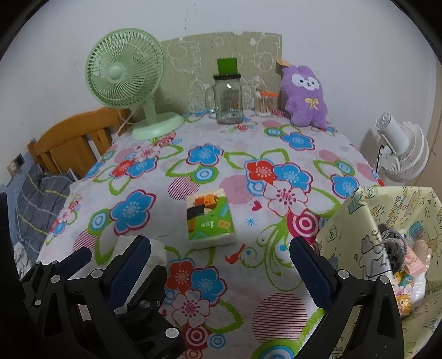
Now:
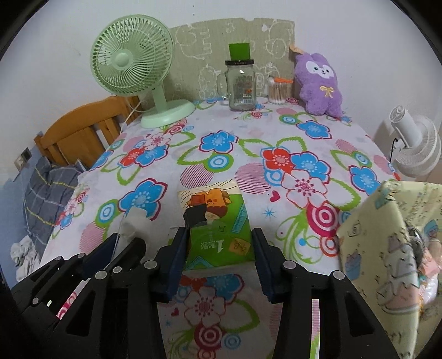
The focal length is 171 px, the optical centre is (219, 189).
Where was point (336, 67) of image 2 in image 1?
[321, 79]
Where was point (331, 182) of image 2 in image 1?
[313, 191]
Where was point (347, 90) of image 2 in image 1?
[332, 101]
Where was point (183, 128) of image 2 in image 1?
[172, 141]
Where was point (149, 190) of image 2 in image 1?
[139, 201]
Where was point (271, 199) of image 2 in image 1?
[252, 209]
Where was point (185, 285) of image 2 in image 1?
[172, 288]
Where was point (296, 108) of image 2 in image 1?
[281, 121]
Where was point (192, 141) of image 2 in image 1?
[180, 154]
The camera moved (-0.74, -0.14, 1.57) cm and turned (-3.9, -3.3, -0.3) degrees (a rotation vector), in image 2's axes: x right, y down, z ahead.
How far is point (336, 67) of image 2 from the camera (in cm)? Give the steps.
Same point in image 1: (321, 79)
Lens distortion: too large to triangulate
Estimated depth ≈ 36.0 cm
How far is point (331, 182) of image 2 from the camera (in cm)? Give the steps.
Same point in image 1: (313, 191)
Lens distortion: too large to triangulate
Estimated depth ≈ 21.7 cm
